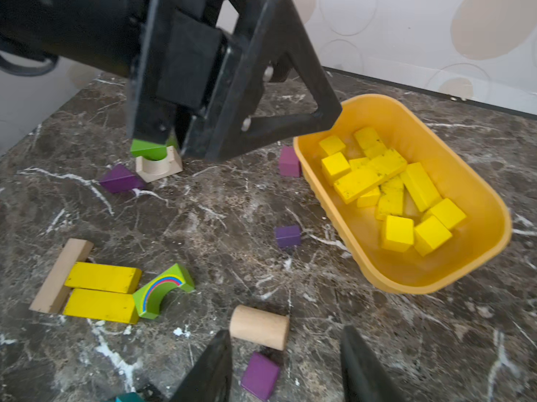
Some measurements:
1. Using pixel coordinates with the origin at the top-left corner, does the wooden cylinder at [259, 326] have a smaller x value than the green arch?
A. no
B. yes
A
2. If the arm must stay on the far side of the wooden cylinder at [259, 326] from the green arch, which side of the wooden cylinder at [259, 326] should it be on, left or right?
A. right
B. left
A
